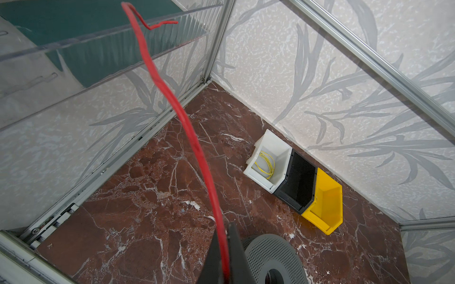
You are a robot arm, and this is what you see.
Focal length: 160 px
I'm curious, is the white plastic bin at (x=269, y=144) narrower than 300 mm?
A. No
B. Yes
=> B
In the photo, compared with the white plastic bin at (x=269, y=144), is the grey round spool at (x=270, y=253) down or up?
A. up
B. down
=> B
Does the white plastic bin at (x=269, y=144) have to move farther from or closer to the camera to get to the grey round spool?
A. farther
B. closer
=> B
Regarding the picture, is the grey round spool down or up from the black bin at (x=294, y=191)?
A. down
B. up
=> A
